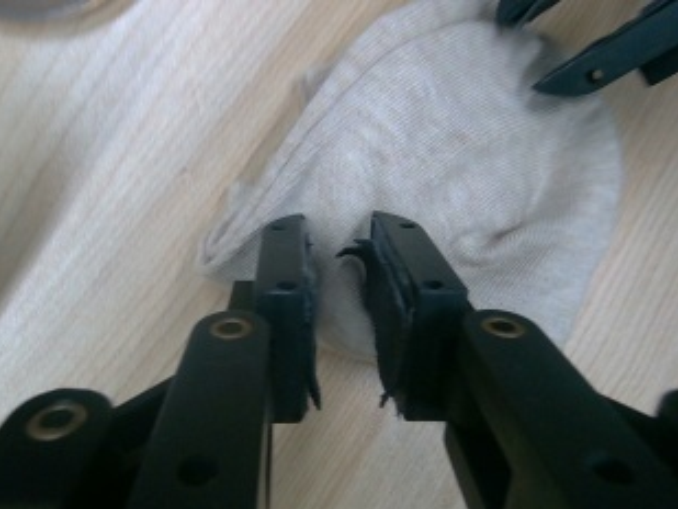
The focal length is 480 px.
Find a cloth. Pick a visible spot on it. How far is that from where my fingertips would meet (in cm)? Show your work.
Where the fingertips would meet: pixel (324, 242), depth ≈ 10.8 cm
Cloth: pixel (426, 139), depth ≈ 10.1 cm
Forward = object depth − fingertip depth = 10.1 − 10.8 = -0.7 cm
Right of the fingertips ≈ 2.1 cm
Down from the fingertips ≈ -2.2 cm
Distance = √(forward² + right² + down²) = √((-0.7)² + 2.1² + (-2.2)²) = 3.1 cm
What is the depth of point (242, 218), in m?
0.10
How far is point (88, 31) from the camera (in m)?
0.12
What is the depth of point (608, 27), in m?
0.13
